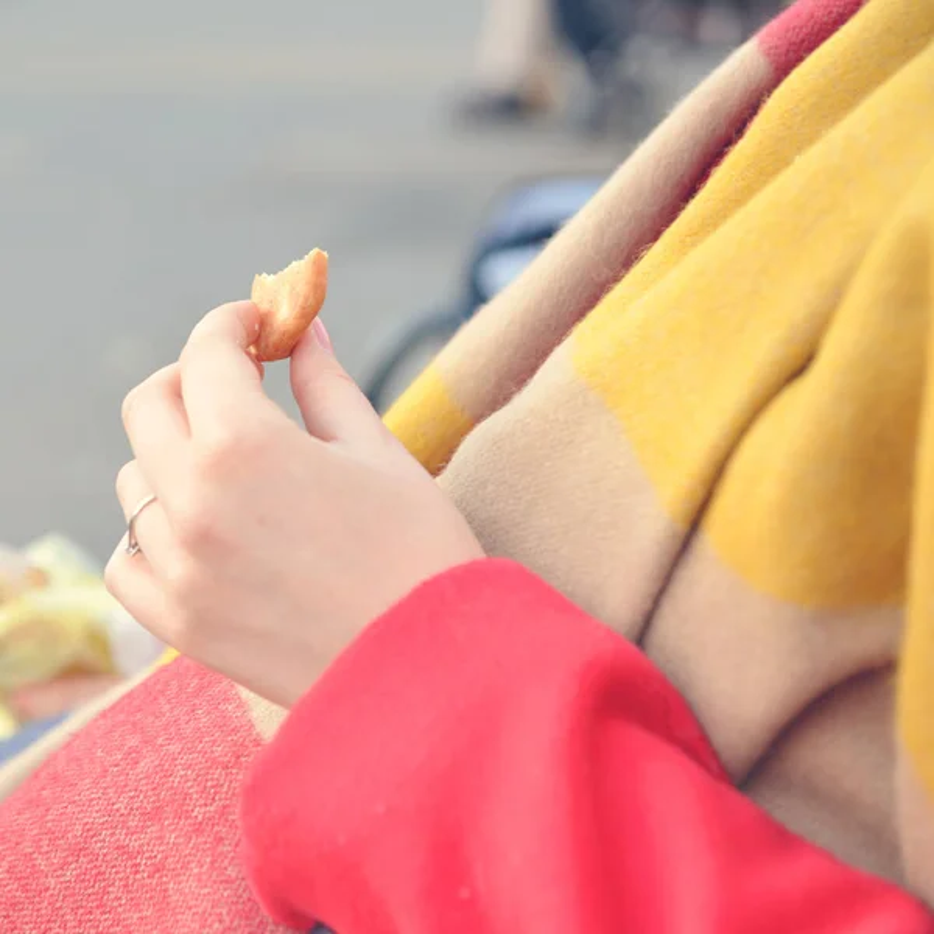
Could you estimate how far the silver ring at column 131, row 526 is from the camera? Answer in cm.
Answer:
approximately 56.9 centimeters
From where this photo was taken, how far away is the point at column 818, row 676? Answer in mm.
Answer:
approximately 508 millimeters
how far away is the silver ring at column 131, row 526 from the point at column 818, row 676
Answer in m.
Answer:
approximately 0.203 meters
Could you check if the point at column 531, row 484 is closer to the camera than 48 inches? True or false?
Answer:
true
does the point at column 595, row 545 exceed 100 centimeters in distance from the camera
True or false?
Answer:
false
